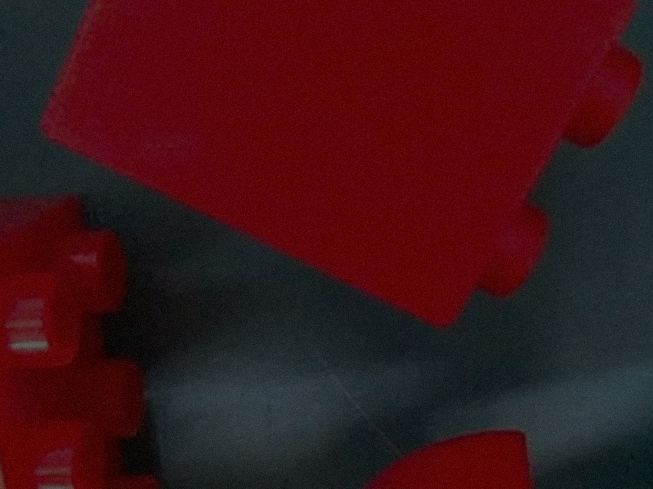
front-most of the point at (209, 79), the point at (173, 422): point at (209, 79)
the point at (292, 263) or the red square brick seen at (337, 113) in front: red square brick seen at (337, 113)
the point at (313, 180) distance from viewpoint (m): 0.074
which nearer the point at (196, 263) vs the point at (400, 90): point at (400, 90)
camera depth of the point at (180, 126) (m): 0.073
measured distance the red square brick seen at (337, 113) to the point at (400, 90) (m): 0.005
